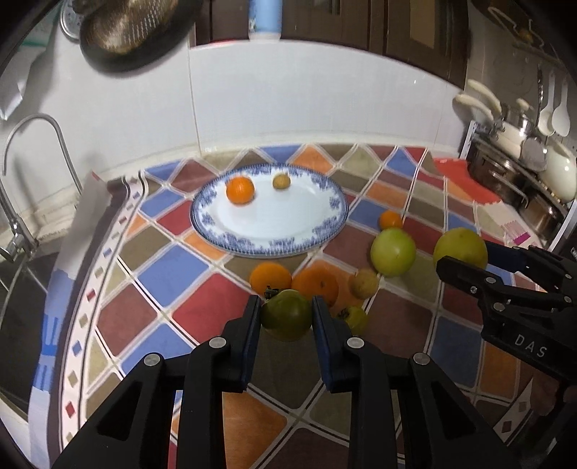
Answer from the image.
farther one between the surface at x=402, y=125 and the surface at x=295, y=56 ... the surface at x=402, y=125
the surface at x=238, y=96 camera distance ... 316 mm
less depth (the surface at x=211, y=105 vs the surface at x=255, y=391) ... the surface at x=255, y=391
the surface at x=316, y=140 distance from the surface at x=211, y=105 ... 209 mm
